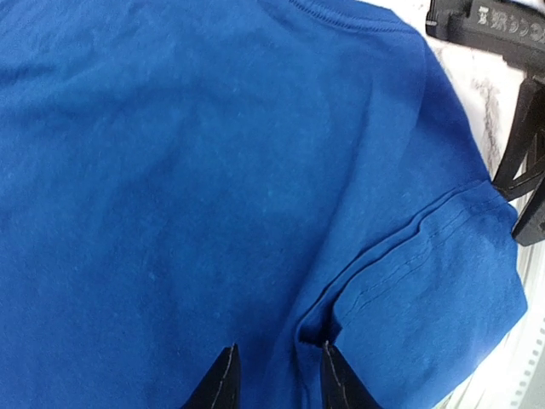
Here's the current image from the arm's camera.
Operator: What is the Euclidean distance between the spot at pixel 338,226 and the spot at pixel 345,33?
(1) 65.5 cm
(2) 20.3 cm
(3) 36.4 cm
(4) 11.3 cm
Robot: 4
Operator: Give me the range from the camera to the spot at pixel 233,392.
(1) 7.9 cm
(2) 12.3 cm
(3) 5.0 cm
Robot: 1
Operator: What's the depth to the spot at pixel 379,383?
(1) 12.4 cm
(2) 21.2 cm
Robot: 1
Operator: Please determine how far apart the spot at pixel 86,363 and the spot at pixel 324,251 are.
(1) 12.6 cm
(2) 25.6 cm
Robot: 1
